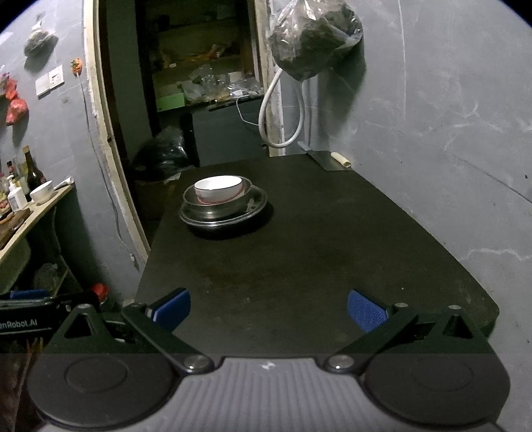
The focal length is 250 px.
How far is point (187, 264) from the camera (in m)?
0.36
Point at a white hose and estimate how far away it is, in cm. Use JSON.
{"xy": [287, 143], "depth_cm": 92.4}
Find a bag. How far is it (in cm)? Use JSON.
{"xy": [313, 33], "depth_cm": 41.8}
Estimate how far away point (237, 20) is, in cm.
157.5
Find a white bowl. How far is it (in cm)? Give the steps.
Pixel: (216, 189)
Edges: (196, 193), (243, 185)
Size in pixels = √((243 − 196)² + (193 − 185)²) = 48 px
True size ≈ 8.5 cm
Distance = focal length × true size ÷ size in pixels = 250 × 8.5 ÷ 48 = 44.3 cm
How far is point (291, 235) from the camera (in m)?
0.41
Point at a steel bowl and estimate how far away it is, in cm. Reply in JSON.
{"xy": [237, 206], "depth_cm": 41.7}
